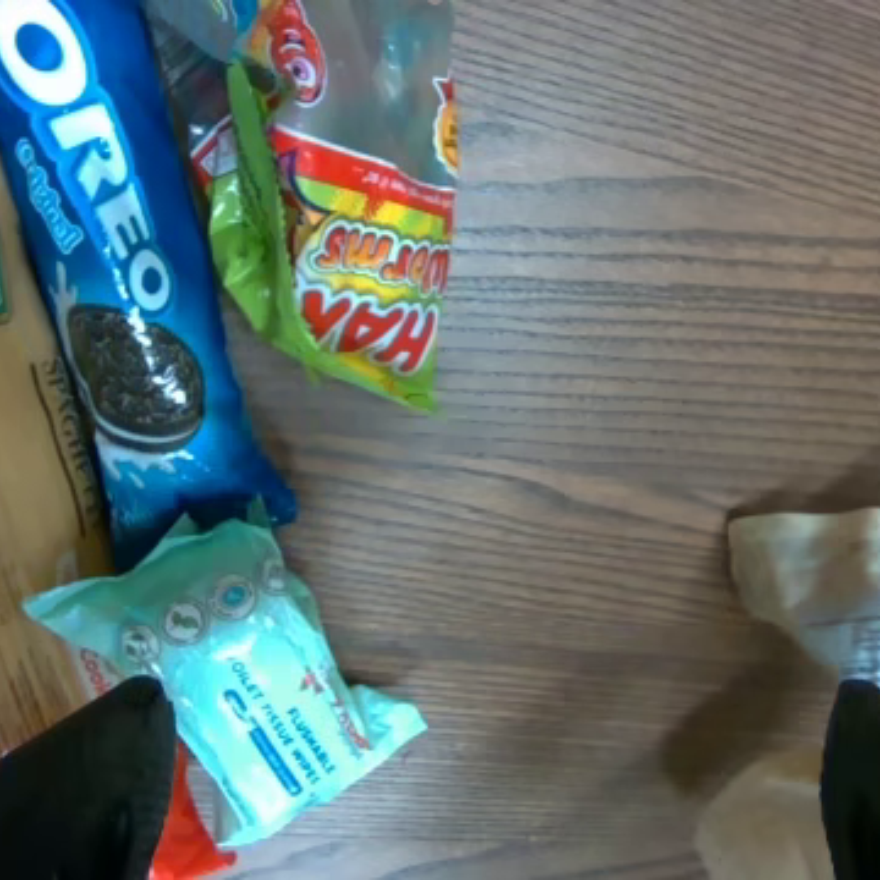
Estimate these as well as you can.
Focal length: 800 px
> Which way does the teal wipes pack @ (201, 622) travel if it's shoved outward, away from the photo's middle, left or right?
left
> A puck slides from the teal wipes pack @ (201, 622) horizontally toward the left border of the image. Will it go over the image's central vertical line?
no
